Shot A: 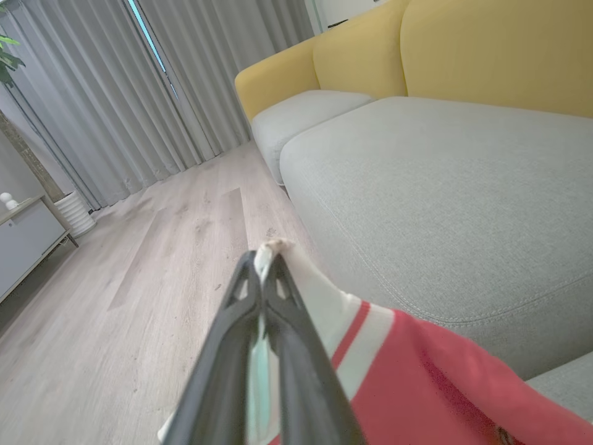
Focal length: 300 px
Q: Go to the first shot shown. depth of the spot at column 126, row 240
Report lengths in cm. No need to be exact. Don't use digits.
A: two hundred one centimetres
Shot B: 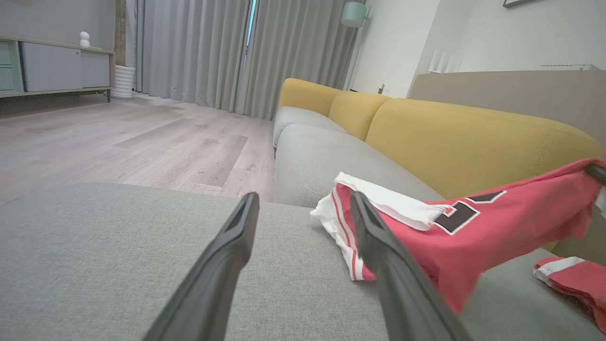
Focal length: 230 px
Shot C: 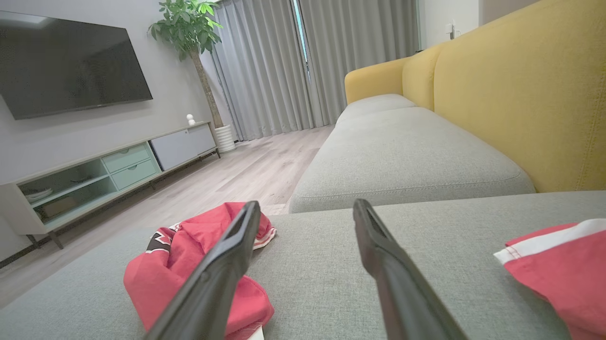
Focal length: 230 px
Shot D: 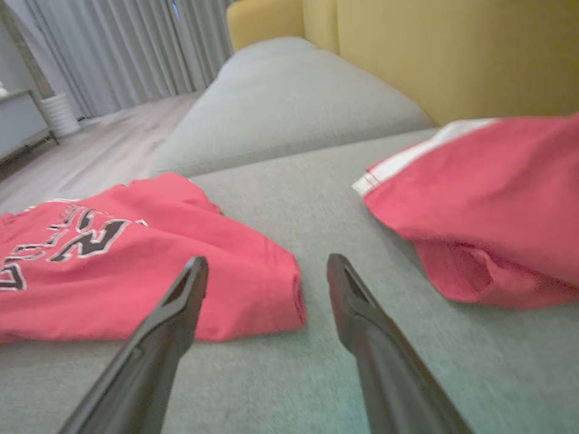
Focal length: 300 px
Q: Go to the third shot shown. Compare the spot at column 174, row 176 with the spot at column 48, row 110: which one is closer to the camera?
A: the spot at column 48, row 110
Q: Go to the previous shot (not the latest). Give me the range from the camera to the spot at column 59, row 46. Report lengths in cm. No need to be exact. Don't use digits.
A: one hundred sixty-nine centimetres
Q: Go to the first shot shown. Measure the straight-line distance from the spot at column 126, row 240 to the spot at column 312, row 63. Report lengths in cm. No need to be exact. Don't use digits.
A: one hundred eighty-seven centimetres
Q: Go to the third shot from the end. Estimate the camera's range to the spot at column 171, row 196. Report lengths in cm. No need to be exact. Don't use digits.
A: thirty-seven centimetres
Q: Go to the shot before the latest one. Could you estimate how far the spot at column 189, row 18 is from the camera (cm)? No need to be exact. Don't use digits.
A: two hundred sixty-eight centimetres
